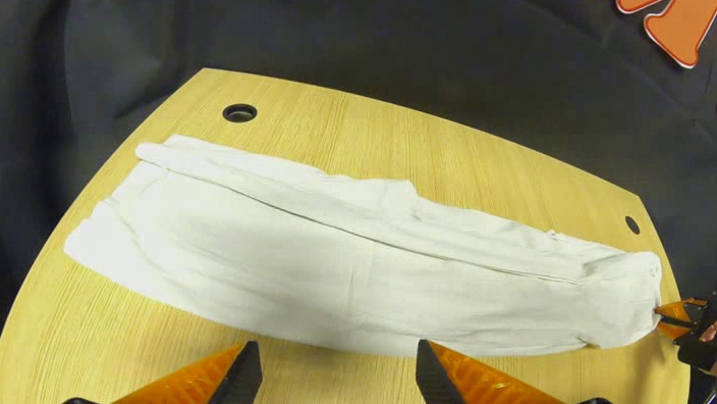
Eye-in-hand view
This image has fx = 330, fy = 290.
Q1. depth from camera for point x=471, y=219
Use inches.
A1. about 13.0in

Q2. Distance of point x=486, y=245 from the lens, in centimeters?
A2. about 31.6cm

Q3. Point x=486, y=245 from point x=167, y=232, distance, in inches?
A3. about 12.0in

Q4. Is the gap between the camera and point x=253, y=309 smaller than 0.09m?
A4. no

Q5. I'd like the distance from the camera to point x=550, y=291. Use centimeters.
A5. about 29.9cm

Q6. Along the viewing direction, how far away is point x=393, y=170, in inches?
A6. about 14.3in

